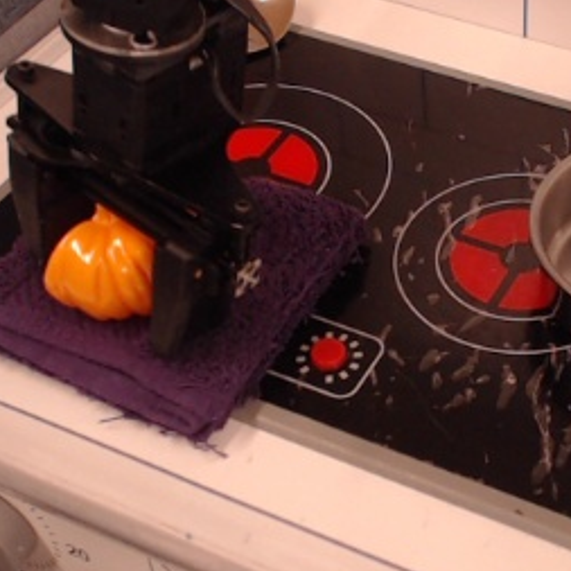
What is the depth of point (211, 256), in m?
0.407
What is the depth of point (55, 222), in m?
0.446
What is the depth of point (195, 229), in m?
0.405
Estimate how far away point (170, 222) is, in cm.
41.7
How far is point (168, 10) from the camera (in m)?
0.377
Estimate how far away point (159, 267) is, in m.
0.410
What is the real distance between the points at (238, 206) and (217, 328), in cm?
6.2
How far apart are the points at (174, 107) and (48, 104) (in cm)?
4.9
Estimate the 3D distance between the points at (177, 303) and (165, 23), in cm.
8.5
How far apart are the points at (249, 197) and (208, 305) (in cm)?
5.0
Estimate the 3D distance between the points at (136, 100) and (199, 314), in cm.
7.8
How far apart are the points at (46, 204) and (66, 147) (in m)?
0.019
